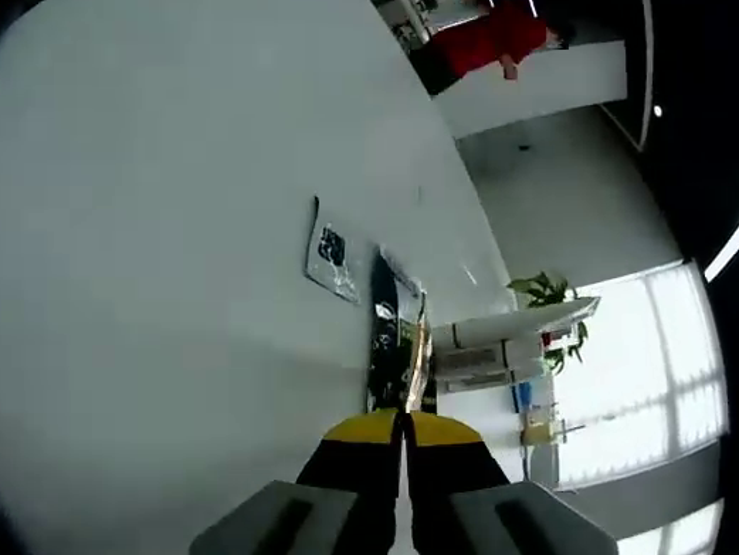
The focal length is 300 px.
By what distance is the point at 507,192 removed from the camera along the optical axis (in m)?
2.744

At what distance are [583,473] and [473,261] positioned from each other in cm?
232.4

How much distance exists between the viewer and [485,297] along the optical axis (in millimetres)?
708

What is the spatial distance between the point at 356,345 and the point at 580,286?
2627mm

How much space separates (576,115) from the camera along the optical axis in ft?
8.418

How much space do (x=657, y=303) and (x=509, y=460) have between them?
2318 millimetres

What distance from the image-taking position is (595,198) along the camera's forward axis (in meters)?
2.228

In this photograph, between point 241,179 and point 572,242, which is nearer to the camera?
point 241,179

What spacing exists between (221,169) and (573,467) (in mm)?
2722

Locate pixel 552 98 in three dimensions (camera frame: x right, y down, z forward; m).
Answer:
(1.602, -1.622, 1.967)

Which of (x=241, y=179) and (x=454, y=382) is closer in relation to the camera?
(x=241, y=179)

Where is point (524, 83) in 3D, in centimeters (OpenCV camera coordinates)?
(127.4, -167.1, 190.9)

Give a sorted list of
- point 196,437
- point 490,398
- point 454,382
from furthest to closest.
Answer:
1. point 490,398
2. point 454,382
3. point 196,437

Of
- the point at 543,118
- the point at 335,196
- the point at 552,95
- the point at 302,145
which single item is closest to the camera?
the point at 302,145

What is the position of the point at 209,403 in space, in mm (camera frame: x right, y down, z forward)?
(-63, 48, 97)

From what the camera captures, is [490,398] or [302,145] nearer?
[302,145]

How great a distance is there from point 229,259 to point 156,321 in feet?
0.150

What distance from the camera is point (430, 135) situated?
0.597 metres

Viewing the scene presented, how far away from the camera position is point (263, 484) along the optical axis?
10.2 centimetres

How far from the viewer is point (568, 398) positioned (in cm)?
187.9

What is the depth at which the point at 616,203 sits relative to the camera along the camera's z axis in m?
2.090

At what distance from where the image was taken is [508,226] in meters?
2.622

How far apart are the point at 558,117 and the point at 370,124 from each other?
12.127 feet
